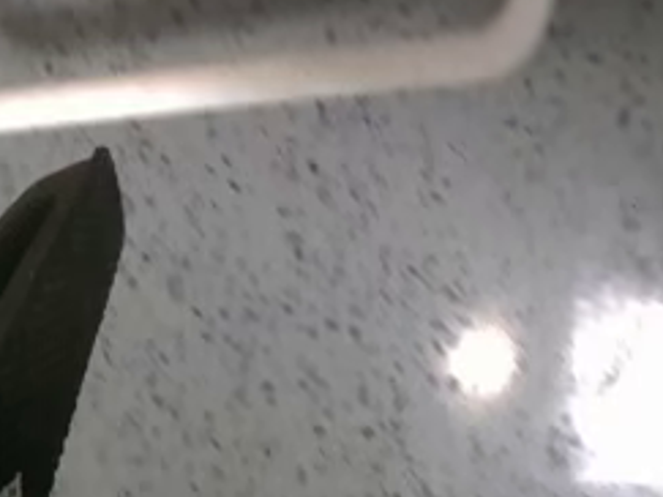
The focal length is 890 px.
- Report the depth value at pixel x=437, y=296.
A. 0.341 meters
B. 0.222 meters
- B
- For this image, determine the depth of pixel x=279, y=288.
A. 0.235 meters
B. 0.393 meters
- A
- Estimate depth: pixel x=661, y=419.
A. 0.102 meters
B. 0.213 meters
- B
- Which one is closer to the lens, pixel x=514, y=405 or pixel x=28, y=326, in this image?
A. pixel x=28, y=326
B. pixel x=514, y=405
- A
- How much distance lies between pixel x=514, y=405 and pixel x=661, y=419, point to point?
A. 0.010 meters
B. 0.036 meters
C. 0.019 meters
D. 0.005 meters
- B
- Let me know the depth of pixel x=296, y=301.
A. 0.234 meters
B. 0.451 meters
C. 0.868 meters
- A
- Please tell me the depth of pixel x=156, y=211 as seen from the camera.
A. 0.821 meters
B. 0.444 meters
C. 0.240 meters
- C
